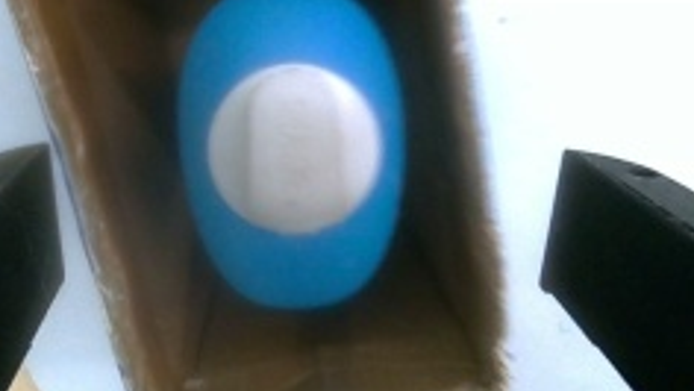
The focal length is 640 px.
The camera's distance to pixel <313, 271> comes out to 14.8 cm.
Pixel <19, 19> is at a depth of 13.3 cm.
The estimated depth of pixel <174, 63> from the camera is 29.4 cm.
The image puts pixel <107, 148> at a depth of 16.8 cm.
Measured from the camera, pixel <27, 122> is 30.5 cm away.
Pixel <516, 42> is at a depth of 31.2 cm.
From the lens, pixel <466, 189> is about 15.7 cm away.
